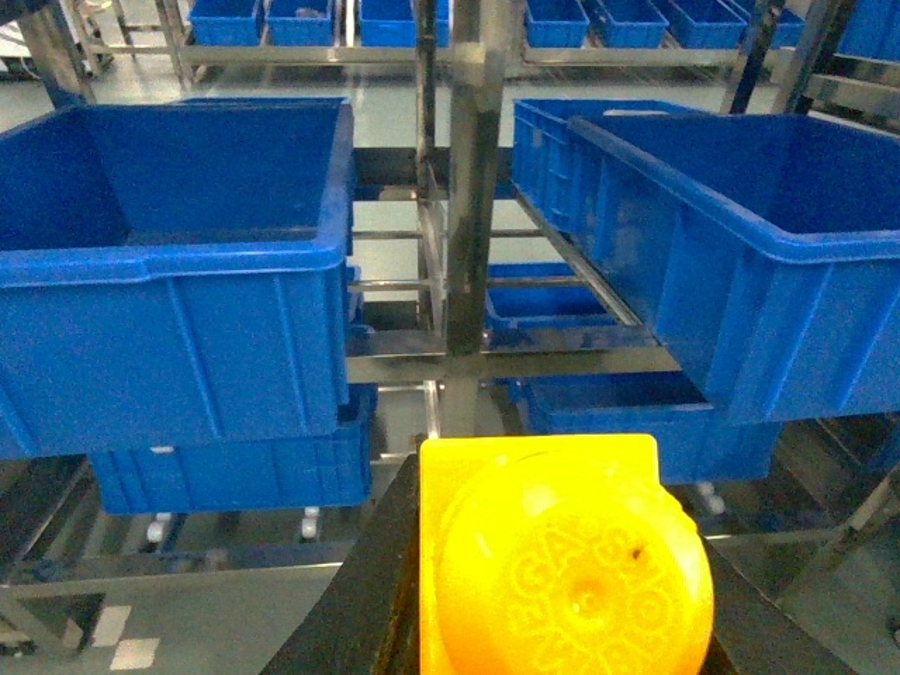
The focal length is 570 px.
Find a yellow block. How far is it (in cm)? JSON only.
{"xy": [563, 564], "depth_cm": 6.2}
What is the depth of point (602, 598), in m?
0.062
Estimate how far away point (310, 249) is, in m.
0.362
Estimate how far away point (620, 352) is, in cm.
60.8
